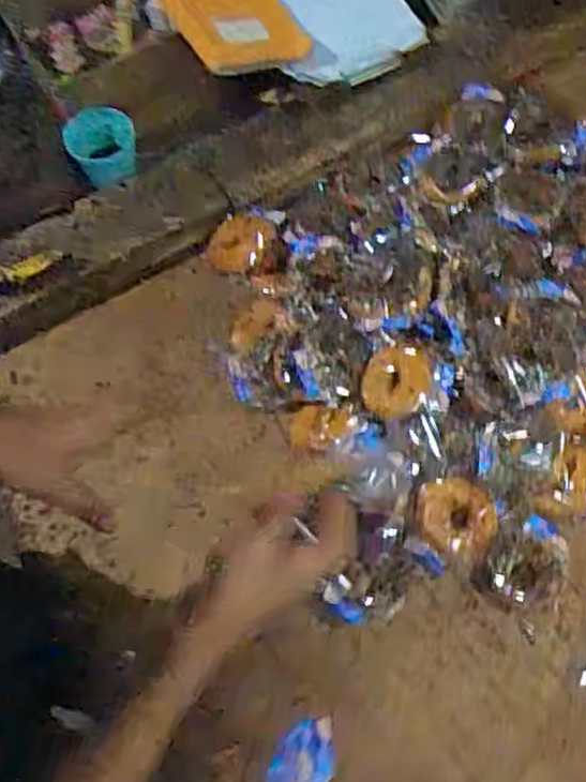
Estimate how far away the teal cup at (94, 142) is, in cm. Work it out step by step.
Edges: (99, 106), (99, 189)
Real size ≈ 10.6 cm
Apparent size = 189 − 106 = 83 px
Focal length ≈ 780 px
Distance from the camera = focal length × real size ÷ apparent size = 780 × 10.6 ÷ 83 = 99.6 cm
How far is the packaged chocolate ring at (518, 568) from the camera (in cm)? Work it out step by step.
Edges: (473, 570), (565, 569)
Real size ≈ 10.2 cm
Apparent size = √((565 − 473)² + (570 − 569)²) = 92 px
Distance from the camera = focal length × real size ÷ apparent size = 780 × 10.2 ÷ 92 = 86.5 cm
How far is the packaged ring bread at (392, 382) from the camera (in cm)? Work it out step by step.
Edges: (396, 345), (396, 418)
Real size ≈ 8.3 cm
Apparent size = 418 − 345 = 73 px
Distance from the camera = focal length × real size ÷ apparent size = 780 × 8.3 ÷ 73 = 88.7 cm
